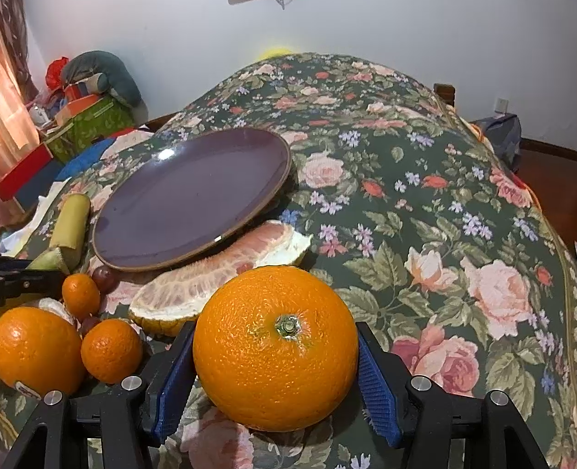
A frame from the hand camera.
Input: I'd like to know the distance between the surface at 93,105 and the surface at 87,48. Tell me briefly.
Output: It comes to 49.7 centimetres.
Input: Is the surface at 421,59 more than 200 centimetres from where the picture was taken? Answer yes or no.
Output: no
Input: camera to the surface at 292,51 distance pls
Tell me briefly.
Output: 123.7 centimetres or so.
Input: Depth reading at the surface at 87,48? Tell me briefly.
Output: 118.9 centimetres, roughly.
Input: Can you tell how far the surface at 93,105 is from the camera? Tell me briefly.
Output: Maybe 123.6 centimetres.
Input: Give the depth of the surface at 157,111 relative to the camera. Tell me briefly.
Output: Looks like 155.1 centimetres.
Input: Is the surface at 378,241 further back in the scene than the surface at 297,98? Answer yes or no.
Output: no
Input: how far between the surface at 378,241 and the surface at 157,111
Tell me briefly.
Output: They're about 181.1 centimetres apart.
